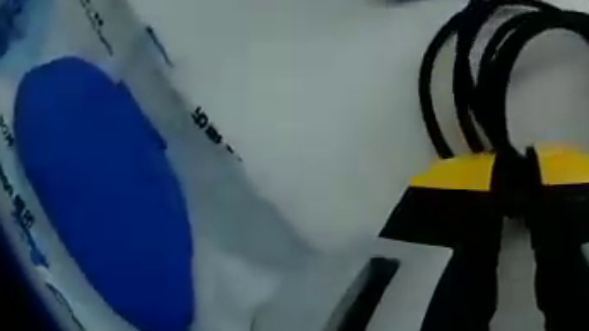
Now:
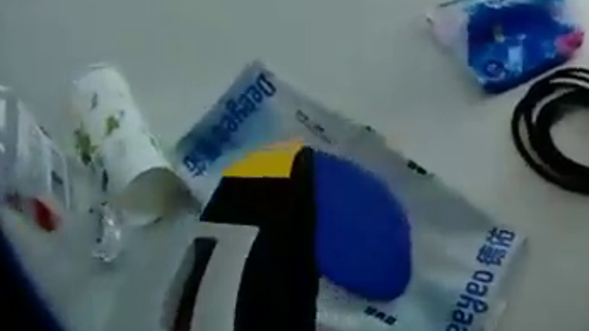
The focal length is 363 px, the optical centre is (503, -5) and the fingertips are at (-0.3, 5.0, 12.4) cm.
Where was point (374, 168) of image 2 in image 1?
[151, 109]
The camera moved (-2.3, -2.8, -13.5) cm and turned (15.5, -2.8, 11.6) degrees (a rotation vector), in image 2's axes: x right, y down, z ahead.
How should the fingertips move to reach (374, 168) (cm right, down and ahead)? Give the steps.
In image 1: (151, 109)
Lens distortion: too large to triangulate
Depth: about 19.8 cm
Right of the camera: about -8.0 cm
Down from the camera: about 10.8 cm
From the fingertips = (right, down, depth) - fingertips = (-8.0, 10.8, 19.8) - (-0.3, 5.0, 12.4) = (-7.7, 5.8, 7.4) cm
Between the fingers? no
